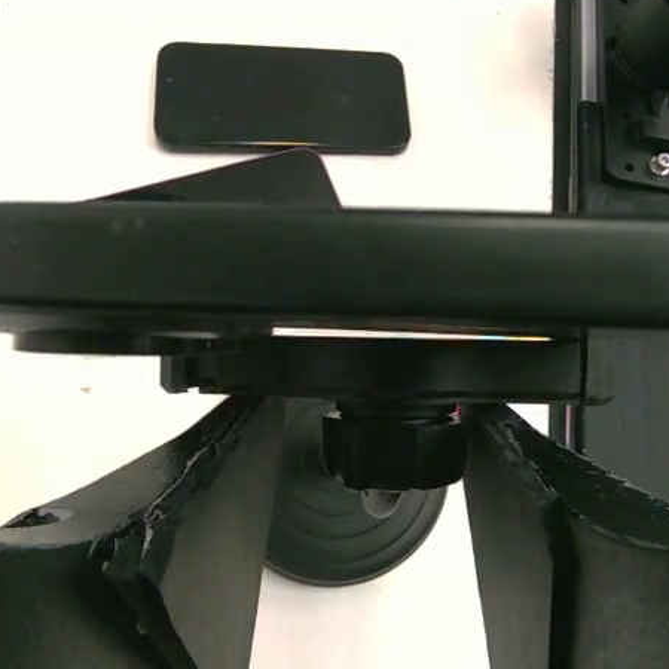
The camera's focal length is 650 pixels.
(1) If I'm looking through this camera, how far away is the black phone at pixel column 246, row 97 in mm?
Solution: 372
(2) How long is the black phone at pixel column 246, row 97, measured along its longest visible side in mm?
Solution: 146
